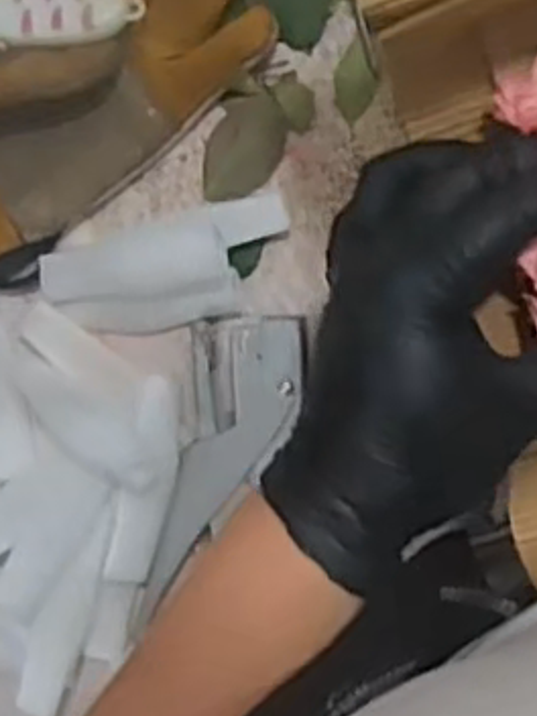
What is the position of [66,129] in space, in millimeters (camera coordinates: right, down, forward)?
(-90, -102, 516)

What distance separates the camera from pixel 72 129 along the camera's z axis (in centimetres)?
51.6

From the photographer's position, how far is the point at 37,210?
509 millimetres

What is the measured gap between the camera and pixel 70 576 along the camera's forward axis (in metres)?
0.512

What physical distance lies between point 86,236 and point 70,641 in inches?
6.99

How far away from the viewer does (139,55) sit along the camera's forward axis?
0.504 meters

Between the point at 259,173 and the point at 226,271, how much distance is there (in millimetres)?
51

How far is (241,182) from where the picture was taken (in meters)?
0.514

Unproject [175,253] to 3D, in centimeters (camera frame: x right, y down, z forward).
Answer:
(-3.8, -4.3, 48.0)

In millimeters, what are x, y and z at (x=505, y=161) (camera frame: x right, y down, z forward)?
(71, -59, 347)

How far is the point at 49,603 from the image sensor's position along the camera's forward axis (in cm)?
51.1

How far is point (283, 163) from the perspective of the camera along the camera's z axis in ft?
1.682

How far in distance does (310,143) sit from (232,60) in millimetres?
50

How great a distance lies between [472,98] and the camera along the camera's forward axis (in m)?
0.372

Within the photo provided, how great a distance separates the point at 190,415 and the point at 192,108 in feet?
0.442

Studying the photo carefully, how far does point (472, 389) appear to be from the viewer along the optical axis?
1.128 feet

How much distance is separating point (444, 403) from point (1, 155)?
0.268 metres

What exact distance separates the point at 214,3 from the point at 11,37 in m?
0.088
